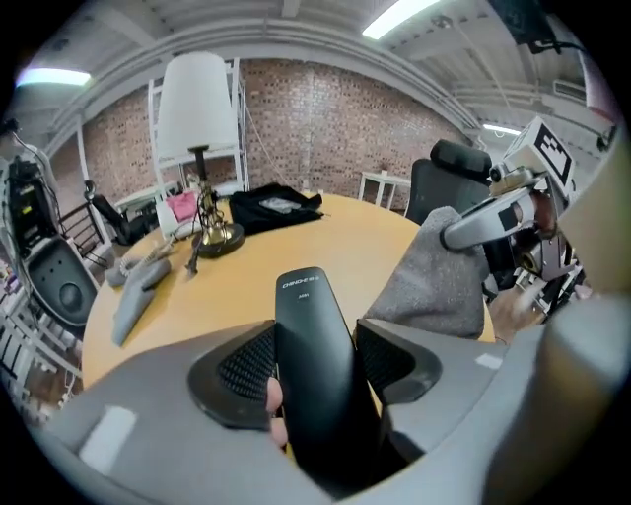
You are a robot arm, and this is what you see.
Depth to the black phone handset at (307, 325), please.
0.089 m

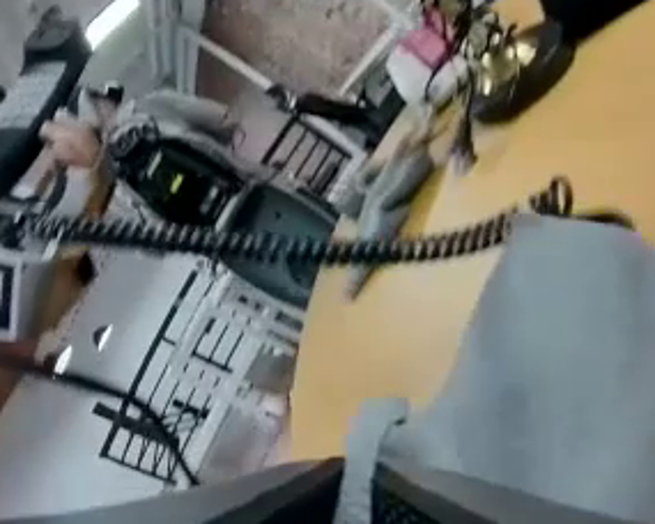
Depth to the point at (276, 143), please.
3.803 m

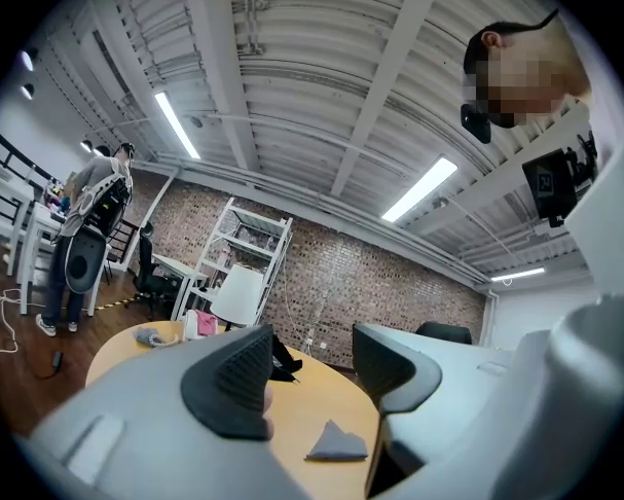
Depth to the point at (388, 255), please.
2.848 m

